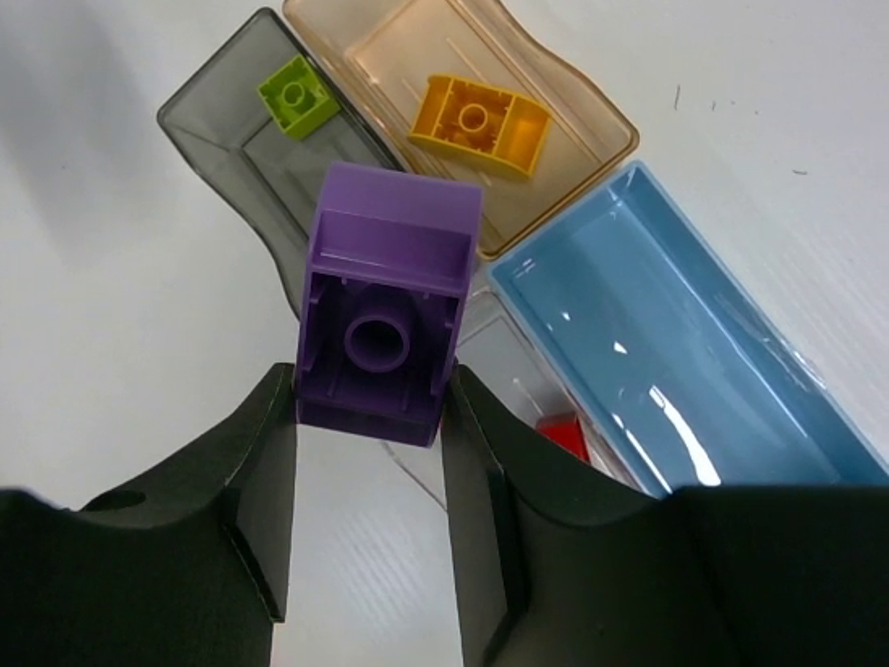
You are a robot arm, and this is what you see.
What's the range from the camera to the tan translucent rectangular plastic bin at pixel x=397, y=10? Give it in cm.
35.0 cm
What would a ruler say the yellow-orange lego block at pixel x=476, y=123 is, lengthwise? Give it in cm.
6.1 cm
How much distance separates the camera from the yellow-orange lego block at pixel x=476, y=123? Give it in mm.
301 mm
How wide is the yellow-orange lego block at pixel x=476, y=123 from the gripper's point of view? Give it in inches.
1.4 in
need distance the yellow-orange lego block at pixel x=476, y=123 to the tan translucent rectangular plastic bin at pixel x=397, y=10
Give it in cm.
9.7 cm
